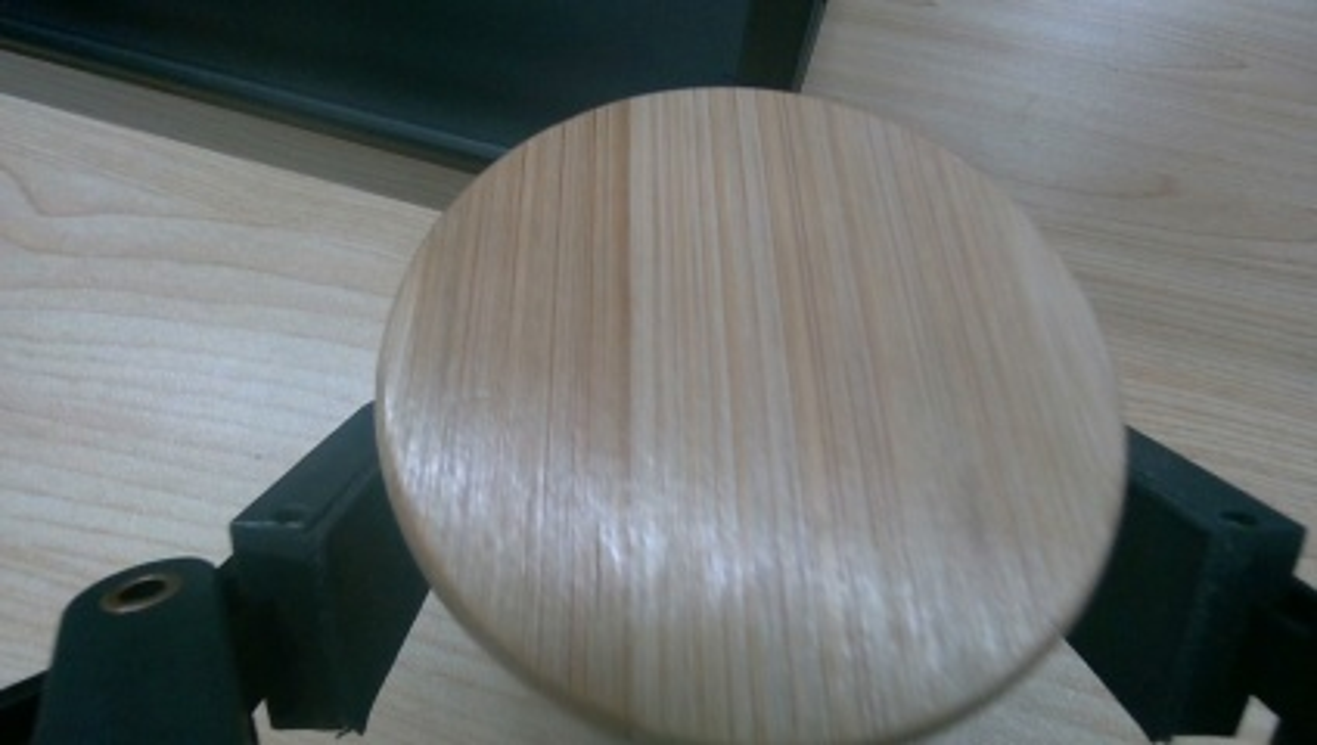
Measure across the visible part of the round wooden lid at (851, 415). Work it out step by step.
True span ≈ 6.3 cm
Endpoints: (377, 415), (1119, 415)
Span in pixels = 1119 - 377 = 742 px
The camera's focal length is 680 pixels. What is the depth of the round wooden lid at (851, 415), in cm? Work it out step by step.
Distance from the camera = focal length * true span / span in pixels = 680 * 6.3 / 742 = 5.8 cm
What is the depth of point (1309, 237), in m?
0.181
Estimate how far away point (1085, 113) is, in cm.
20.1
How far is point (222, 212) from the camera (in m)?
0.174
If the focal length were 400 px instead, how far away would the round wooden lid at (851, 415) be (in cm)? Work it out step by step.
Distance from the camera = focal length * true span / span in pixels = 400 * 6.3 / 742 = 3.4 cm
